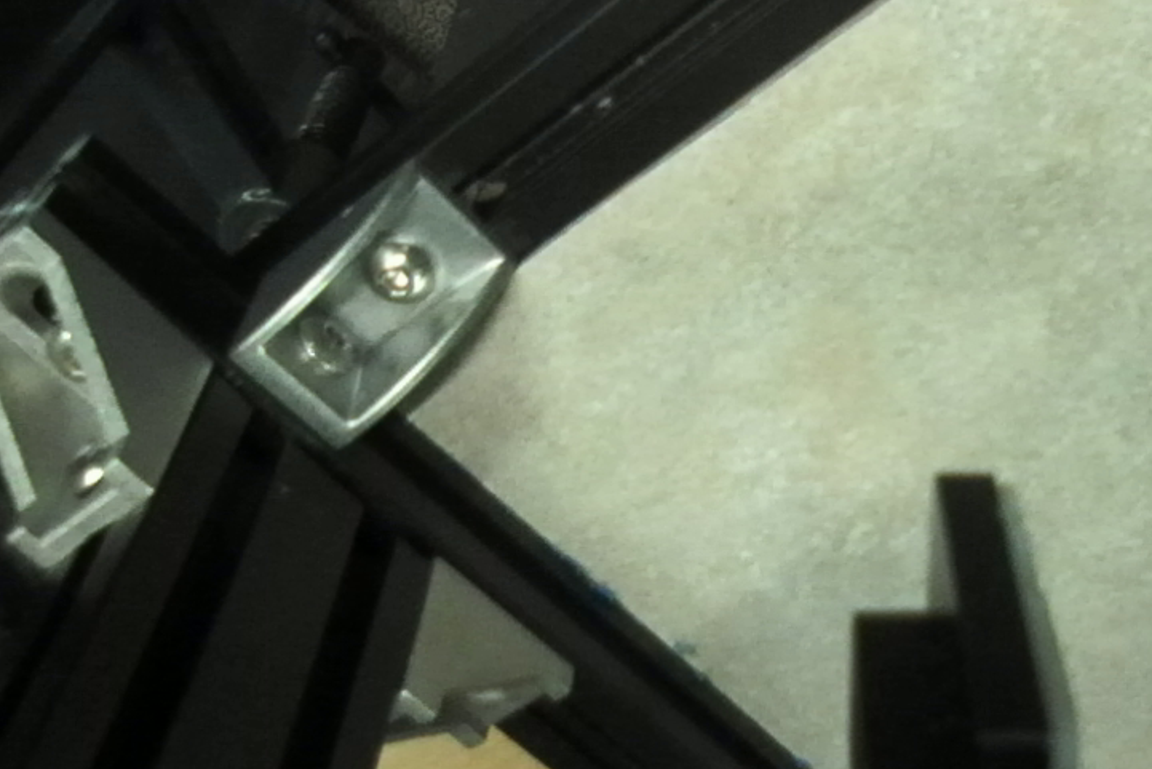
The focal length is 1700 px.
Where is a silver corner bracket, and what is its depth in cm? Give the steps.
Location: (368, 310)
Endpoints: (278, 406), (464, 211)
Span in the image = sqrt((464 - 278)^2 + (406 - 211)^2) = 269 px
Real span: about 3.5 cm
Depth = focal length * real span / span in the image = 1700 * 3.5 / 269 = 22.1 cm
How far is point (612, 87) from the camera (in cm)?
21.9
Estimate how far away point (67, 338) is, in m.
0.20
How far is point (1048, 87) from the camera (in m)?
0.22
